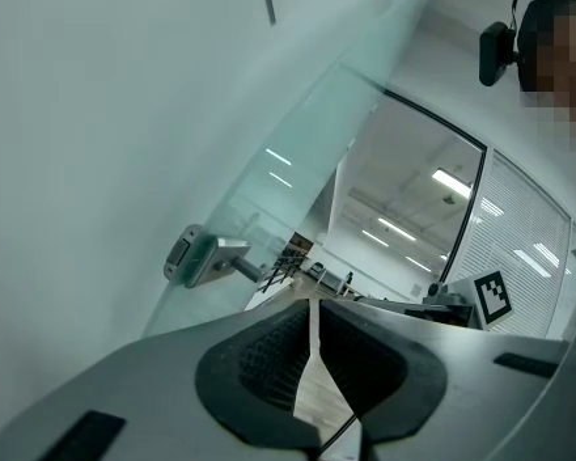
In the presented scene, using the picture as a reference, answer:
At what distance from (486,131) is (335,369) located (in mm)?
1825

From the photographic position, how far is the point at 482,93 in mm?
917

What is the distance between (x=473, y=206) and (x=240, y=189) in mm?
1392

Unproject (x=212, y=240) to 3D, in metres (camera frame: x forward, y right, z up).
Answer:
(0.246, -0.094, -0.013)

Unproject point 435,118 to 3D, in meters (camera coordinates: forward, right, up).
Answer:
(1.036, 1.040, 0.786)

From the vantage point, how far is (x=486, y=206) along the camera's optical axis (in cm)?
91.1

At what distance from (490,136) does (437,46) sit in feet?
3.324

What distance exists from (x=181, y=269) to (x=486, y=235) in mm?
1536

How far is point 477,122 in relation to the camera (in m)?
0.934

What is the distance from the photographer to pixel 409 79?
106.5cm

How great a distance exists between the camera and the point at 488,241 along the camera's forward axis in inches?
35.44

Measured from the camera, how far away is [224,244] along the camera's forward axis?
269 millimetres

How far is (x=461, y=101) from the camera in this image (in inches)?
37.92

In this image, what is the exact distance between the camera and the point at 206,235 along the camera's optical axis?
23.3 cm

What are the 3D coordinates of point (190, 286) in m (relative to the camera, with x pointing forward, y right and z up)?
(0.244, -0.125, -0.072)

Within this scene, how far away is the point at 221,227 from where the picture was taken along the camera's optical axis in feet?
0.848
